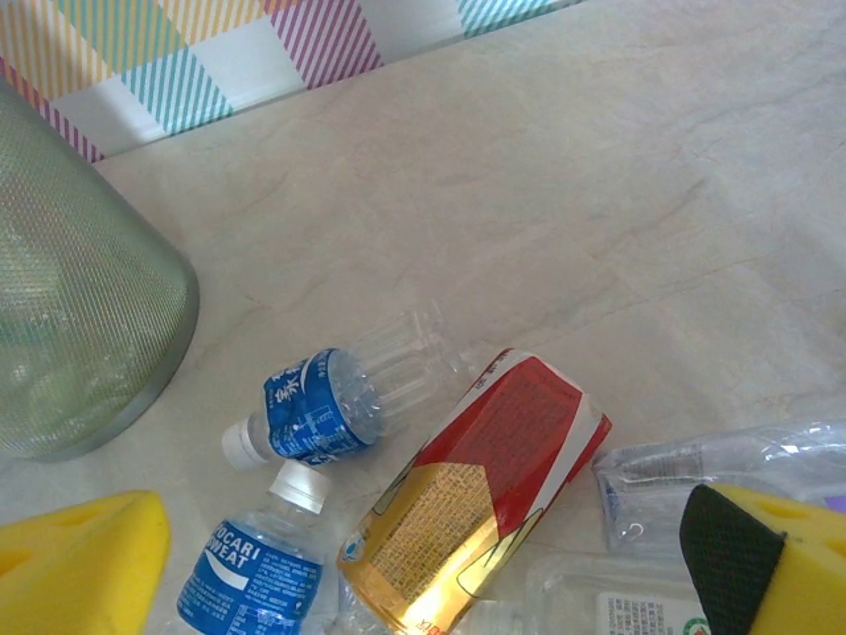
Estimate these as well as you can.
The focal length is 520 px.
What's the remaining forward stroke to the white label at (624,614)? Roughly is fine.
7 cm forward.
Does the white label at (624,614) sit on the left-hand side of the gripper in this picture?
Nope.
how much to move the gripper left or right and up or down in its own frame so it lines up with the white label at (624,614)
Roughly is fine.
8 cm right, 12 cm down.
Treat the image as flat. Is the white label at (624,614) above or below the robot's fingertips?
Below.
